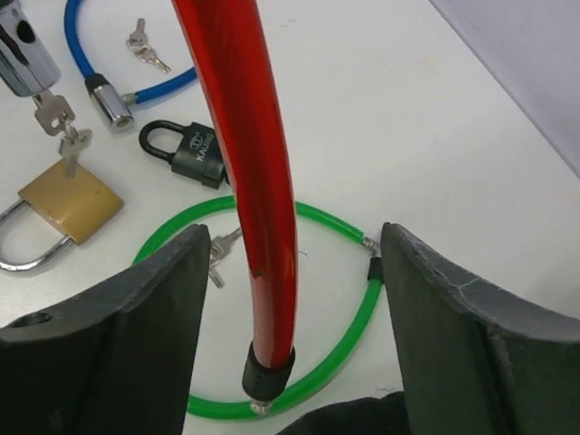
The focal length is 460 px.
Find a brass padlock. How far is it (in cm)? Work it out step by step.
Location: (75, 200)
Opposite edges: (20, 191), (68, 244)
Apparent span = √((68 − 20)² + (244 − 191)²) = 72 px
Physical span ≈ 5.8 cm
Depth = focal length × physical span ÷ apparent span = 460 × 5.8 ÷ 72 = 37.1 cm
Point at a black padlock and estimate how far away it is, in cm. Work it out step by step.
Location: (197, 162)
Opposite edges: (175, 171), (196, 122)
Apparent span = √((196 − 175)² + (171 − 122)²) = 53 px
Physical span ≈ 5.2 cm
Depth = focal length × physical span ÷ apparent span = 460 × 5.2 ÷ 53 = 45.1 cm
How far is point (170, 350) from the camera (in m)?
0.101
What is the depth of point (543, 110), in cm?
63.5
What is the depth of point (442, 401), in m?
0.085
